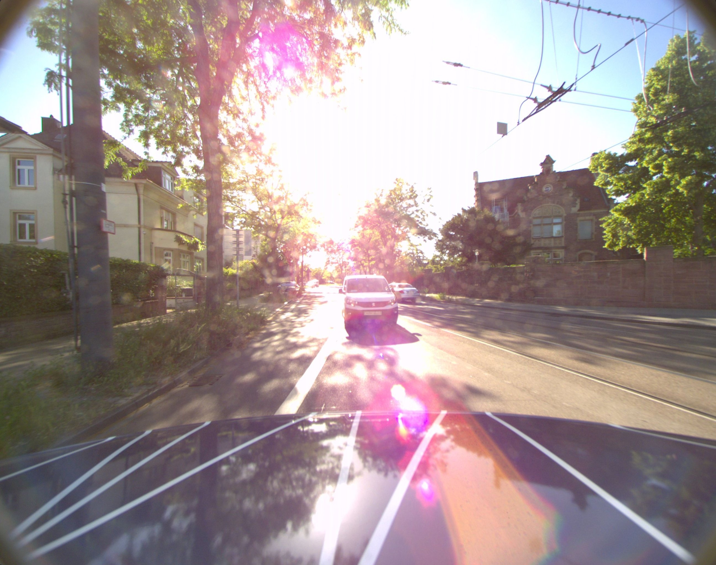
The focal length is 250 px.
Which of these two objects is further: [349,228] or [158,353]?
[349,228]

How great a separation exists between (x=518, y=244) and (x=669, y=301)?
15.7 meters

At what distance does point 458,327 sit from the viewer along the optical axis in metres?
8.86

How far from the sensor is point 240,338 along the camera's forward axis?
250 inches

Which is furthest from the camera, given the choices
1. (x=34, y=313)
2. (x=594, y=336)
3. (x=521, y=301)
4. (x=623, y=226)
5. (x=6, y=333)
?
(x=623, y=226)

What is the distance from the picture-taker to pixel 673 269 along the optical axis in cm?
1069

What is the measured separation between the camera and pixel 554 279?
13605 millimetres

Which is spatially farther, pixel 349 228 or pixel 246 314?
pixel 349 228

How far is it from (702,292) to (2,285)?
71.1 ft

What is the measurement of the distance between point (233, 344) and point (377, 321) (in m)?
4.13

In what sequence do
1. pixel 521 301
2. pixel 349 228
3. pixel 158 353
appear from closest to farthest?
pixel 158 353 → pixel 521 301 → pixel 349 228

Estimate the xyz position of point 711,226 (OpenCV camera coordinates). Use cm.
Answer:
(2195, -368, 1570)

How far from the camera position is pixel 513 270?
52.3 ft

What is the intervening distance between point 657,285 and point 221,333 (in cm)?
1716

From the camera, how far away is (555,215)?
32967 millimetres

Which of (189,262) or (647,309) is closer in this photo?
(647,309)

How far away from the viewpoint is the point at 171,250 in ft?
59.5

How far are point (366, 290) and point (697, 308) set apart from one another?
44.1ft

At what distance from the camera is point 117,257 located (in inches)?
646

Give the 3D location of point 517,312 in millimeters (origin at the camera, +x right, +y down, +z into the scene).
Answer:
(7970, 1373, 12698)

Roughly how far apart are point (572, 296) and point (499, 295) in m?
4.47

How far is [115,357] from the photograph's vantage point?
412 centimetres

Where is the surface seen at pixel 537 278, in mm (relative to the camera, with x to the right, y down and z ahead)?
(10029, -392, 14178)
